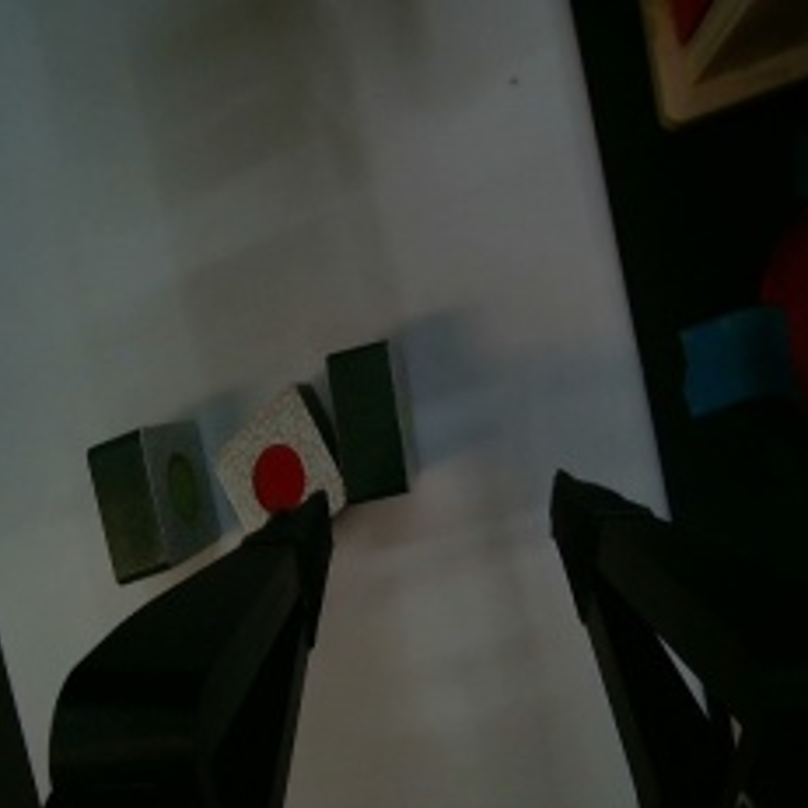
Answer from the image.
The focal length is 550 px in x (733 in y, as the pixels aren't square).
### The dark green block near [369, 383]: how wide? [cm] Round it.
2 cm

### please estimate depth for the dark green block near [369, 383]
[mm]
The depth is 182 mm.

